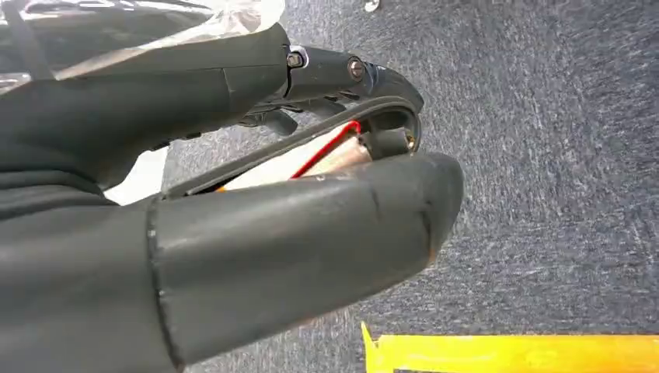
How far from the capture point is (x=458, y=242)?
383 mm

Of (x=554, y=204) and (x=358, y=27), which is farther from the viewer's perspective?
(x=358, y=27)

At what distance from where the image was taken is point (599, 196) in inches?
12.43

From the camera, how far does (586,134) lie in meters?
0.336

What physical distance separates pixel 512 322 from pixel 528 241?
3.25 inches

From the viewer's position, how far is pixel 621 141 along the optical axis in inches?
12.49

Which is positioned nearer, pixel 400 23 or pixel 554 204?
pixel 554 204

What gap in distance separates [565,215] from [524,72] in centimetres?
17.3

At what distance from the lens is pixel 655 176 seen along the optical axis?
0.969ft

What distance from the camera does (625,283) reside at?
0.288 metres

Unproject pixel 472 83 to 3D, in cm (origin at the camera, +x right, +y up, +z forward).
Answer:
(18.2, 13.4, 42.6)

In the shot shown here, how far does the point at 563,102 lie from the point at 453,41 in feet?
0.560

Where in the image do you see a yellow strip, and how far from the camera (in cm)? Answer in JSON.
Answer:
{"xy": [513, 353], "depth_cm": 32.3}

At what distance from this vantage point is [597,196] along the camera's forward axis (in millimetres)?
317

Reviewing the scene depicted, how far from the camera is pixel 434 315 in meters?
0.378

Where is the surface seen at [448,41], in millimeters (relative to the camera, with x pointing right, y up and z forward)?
(167, 204, 465)

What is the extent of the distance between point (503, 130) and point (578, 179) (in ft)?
0.306
